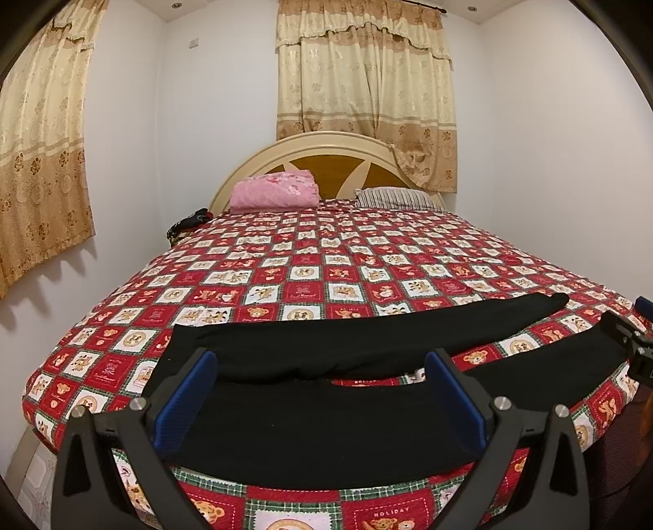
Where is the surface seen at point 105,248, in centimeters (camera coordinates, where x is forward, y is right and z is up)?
(119.0, -140.0, 19.1)

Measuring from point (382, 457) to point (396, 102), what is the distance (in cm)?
218.7

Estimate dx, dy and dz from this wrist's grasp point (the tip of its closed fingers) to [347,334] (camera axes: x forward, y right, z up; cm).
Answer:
(26.9, 4.7, -5.8)

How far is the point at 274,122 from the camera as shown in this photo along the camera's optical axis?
1646 mm

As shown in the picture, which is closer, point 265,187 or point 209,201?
point 265,187

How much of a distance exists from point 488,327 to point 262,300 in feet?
1.520

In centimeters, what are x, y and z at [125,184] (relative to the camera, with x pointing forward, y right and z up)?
(133.2, -141.6, 68.3)

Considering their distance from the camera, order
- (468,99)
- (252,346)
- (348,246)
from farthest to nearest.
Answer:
(468,99), (348,246), (252,346)

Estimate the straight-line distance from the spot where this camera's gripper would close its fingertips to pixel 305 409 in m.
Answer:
0.183

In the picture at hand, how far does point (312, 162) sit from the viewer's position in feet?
5.718

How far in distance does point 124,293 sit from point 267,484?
68.3 cm

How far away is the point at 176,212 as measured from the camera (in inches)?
74.46

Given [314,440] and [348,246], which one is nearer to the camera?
[314,440]

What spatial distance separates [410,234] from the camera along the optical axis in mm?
989

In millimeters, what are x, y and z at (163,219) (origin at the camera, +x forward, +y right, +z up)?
(1898, -1403, 527)

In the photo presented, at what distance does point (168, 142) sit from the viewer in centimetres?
163.8

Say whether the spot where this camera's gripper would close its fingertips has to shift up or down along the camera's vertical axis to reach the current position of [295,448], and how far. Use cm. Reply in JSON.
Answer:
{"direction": "down", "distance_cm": 14.8}

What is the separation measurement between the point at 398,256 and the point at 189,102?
2.091m

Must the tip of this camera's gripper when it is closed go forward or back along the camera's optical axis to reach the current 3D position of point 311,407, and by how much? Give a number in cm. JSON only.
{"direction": "forward", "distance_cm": 13.9}

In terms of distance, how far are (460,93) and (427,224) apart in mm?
1502

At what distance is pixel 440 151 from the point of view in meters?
1.671

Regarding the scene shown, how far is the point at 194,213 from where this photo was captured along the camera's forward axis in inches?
71.57

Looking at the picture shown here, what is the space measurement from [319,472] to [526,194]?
2.135 metres

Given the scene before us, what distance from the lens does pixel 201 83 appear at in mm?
1447

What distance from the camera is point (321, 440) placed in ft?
0.758

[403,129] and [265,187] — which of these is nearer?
[265,187]

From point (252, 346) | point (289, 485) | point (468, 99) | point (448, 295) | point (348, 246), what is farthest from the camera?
point (468, 99)
